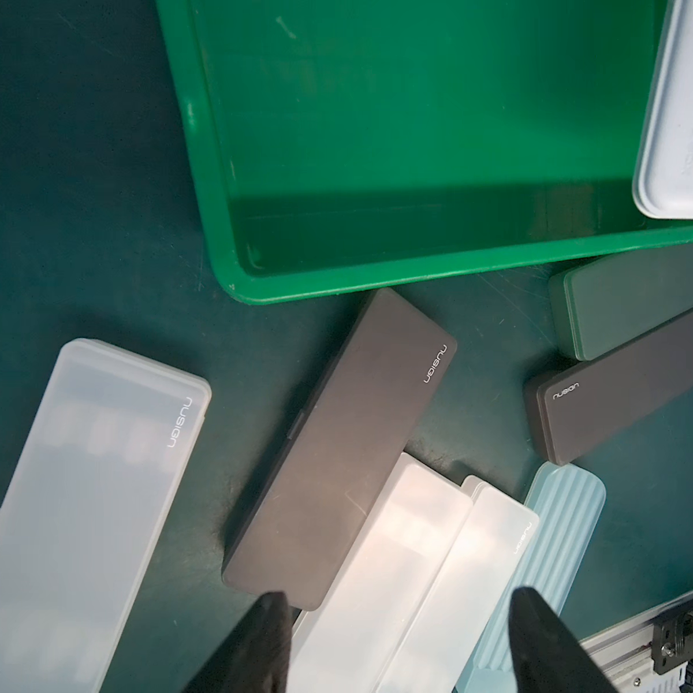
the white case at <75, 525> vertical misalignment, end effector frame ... 74 mm down.
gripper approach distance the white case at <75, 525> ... 80 mm.
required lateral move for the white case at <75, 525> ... Left.
